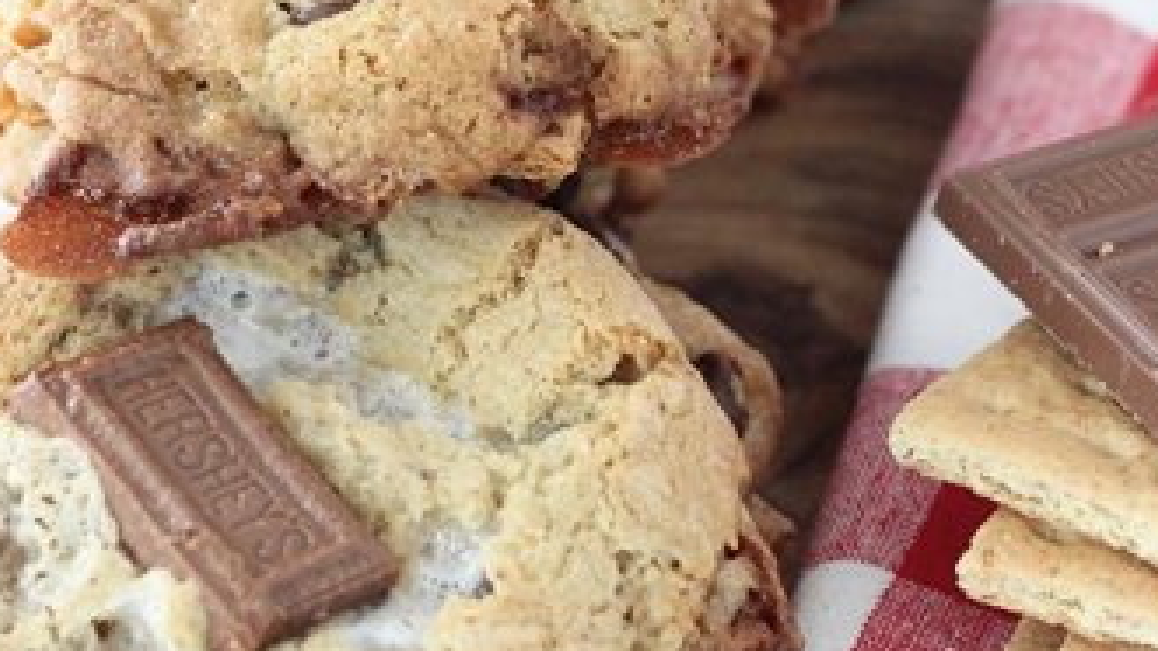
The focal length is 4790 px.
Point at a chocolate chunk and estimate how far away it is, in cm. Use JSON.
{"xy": [211, 484], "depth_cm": 48.6}
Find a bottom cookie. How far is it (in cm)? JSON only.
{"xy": [173, 575], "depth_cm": 48.1}
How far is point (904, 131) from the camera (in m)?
0.638
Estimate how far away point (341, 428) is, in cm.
49.6
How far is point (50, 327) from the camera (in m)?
0.507
